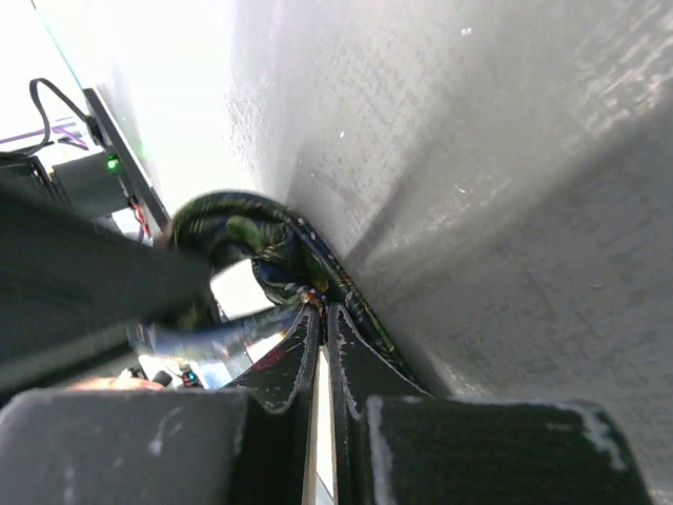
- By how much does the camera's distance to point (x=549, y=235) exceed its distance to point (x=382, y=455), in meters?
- 0.040 meters.
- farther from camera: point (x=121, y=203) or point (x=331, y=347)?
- Point (x=121, y=203).
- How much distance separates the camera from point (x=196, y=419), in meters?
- 0.032 meters.
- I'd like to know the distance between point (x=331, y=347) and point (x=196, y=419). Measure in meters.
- 0.072 meters.
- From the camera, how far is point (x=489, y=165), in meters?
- 0.075 meters.
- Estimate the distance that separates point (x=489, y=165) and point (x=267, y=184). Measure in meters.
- 0.103 meters.
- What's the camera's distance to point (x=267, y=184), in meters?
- 0.162 meters.
